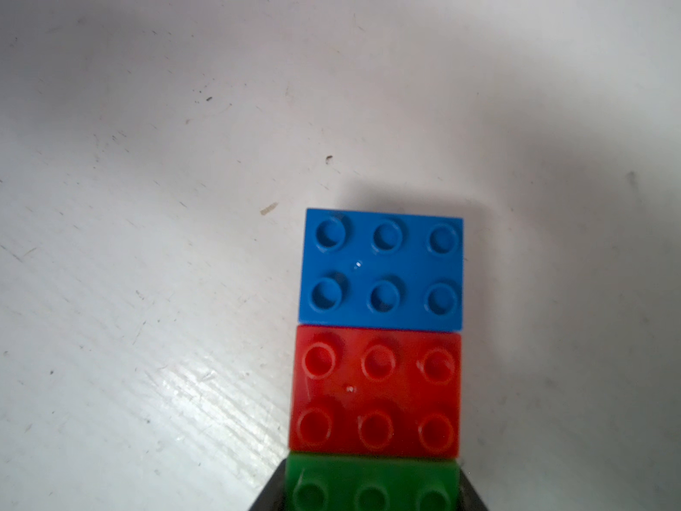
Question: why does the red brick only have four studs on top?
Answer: it actually has six studs

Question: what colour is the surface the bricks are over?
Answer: it's a scuffed white or light grey.

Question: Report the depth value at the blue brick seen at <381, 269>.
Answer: 3.1 inches

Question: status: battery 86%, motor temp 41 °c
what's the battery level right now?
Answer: the battery is at 86%.

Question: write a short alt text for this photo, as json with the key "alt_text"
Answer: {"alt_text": "three studded toy bricks in a row, seen from above on a scuffed surface"}

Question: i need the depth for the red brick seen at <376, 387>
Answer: 3.0 inches

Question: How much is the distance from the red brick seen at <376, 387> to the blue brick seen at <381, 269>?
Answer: 1.1 inches

